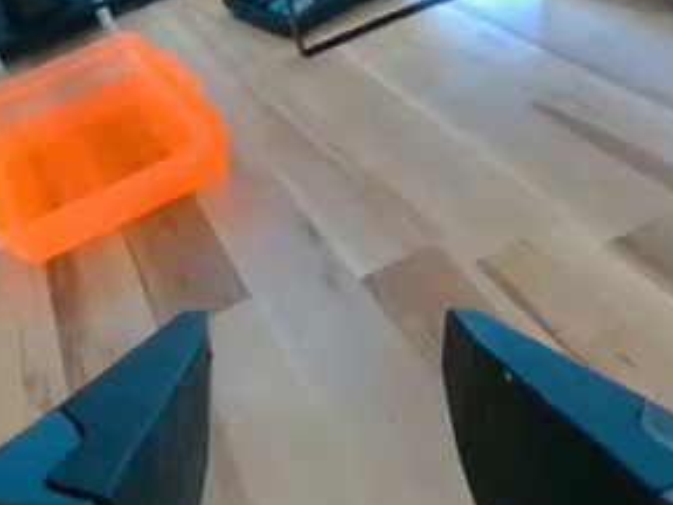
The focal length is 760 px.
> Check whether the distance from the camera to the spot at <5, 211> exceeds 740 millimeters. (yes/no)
No.
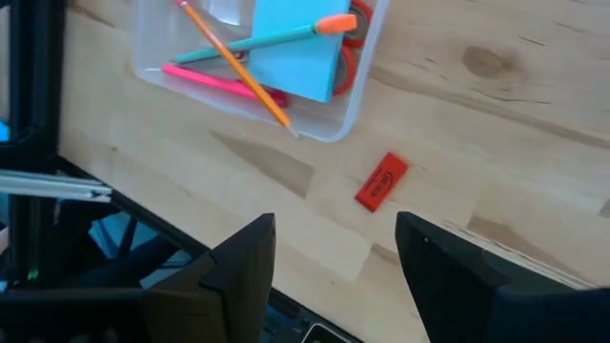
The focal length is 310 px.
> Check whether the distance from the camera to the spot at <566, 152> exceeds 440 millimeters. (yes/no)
No.
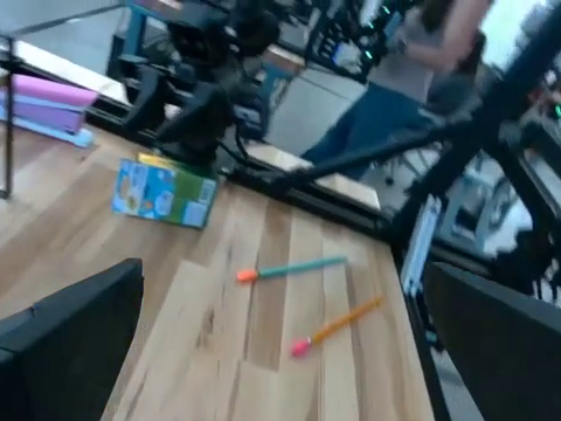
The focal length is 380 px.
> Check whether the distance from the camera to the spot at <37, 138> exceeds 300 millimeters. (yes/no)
Yes.
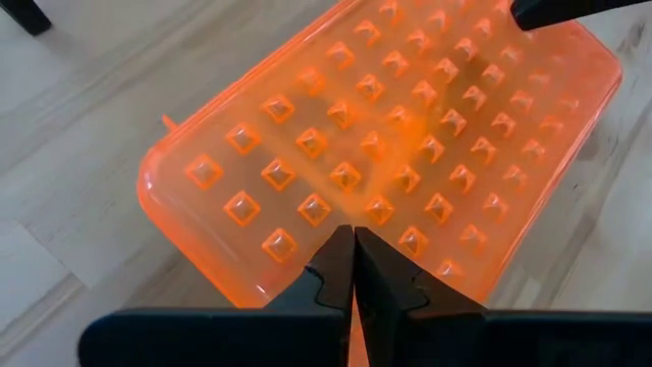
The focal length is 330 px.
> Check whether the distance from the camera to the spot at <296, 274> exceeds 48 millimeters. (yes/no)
Yes.
